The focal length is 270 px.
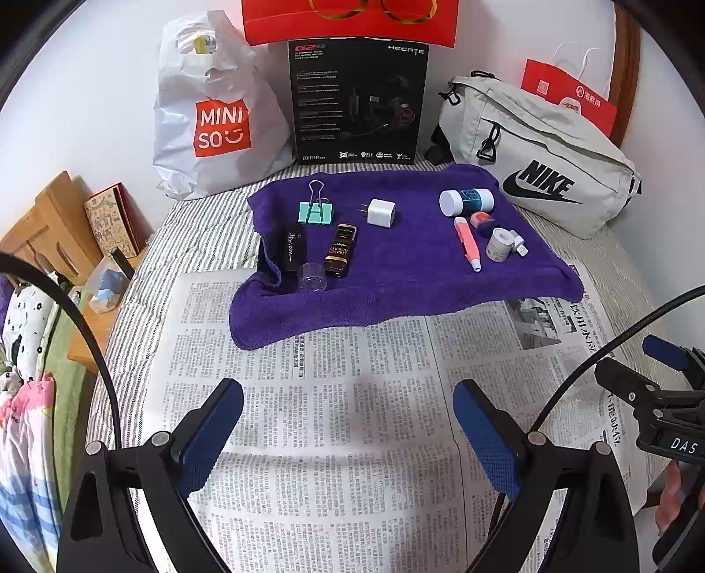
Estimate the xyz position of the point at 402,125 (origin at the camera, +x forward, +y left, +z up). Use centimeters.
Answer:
(37.1, -9.1, 30.1)

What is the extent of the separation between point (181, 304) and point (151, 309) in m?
0.050

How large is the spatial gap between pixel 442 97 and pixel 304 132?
25.9 centimetres

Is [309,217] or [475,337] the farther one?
[309,217]

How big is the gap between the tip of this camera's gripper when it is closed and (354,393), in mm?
85

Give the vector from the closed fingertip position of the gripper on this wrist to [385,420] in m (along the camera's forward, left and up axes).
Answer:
(0.063, -0.028, -0.053)

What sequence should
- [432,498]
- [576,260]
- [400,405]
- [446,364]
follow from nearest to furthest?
1. [432,498]
2. [400,405]
3. [446,364]
4. [576,260]

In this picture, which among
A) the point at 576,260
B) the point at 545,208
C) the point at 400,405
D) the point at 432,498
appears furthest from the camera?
the point at 545,208

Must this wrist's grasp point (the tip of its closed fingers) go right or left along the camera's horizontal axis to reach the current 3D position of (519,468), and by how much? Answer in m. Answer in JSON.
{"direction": "right", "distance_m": 0.049}

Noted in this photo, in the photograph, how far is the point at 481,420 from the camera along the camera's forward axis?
8.1 centimetres

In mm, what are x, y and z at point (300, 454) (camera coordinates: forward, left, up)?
(176, 35, -109)

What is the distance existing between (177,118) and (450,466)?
1.714 feet

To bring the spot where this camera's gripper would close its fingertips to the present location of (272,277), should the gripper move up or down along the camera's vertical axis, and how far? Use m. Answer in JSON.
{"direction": "up", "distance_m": 0.062}

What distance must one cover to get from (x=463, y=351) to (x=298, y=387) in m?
0.148

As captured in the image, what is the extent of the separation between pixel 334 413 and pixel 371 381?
40 millimetres

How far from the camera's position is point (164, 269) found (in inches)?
11.64

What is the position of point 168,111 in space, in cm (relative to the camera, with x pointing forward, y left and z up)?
(25.4, 26.6, 28.8)

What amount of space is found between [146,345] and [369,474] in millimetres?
253

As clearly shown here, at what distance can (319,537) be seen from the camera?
0.450 ft

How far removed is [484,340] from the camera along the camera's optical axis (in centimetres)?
23.5

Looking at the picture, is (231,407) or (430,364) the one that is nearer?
(231,407)

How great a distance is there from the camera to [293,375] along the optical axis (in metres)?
0.218

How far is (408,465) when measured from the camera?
0.556 ft

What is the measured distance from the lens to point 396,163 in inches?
17.09

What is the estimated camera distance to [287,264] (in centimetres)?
27.0

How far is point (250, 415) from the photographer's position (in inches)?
7.68

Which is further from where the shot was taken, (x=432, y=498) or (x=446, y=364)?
(x=446, y=364)
